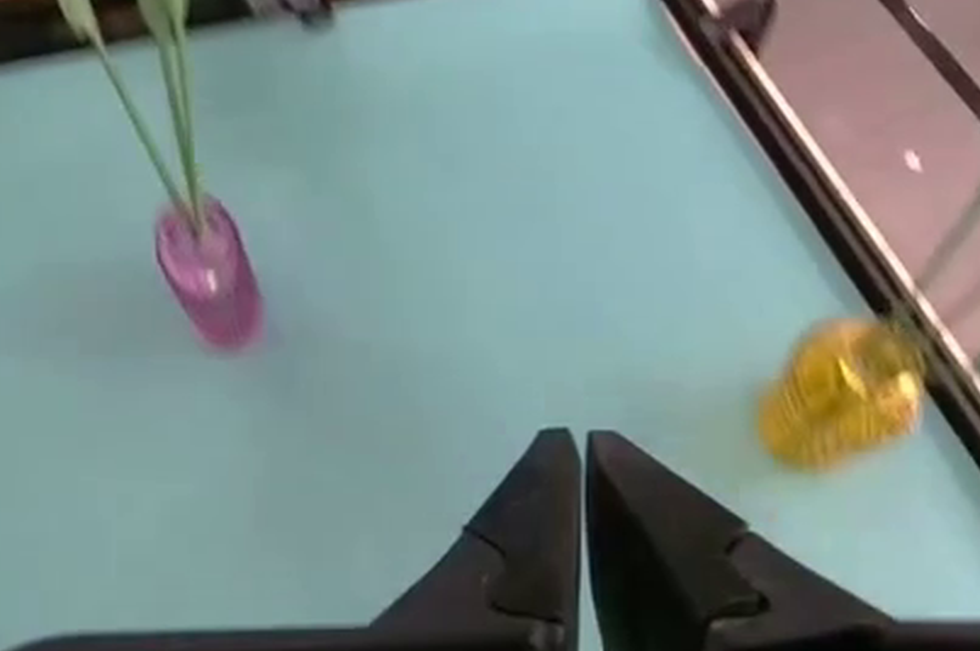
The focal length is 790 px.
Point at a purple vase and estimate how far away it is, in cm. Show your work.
Pixel: (205, 265)
Endpoints: (173, 289), (249, 262)
Size in the image = √((249 - 173)² + (289 - 262)²) = 81 px
Physical size ≈ 4.2 cm
Depth = focal length × physical size / size in the image = 790 × 4.2 / 81 = 41.0 cm
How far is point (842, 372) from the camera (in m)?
0.41
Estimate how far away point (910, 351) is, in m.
0.40
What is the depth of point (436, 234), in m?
0.53
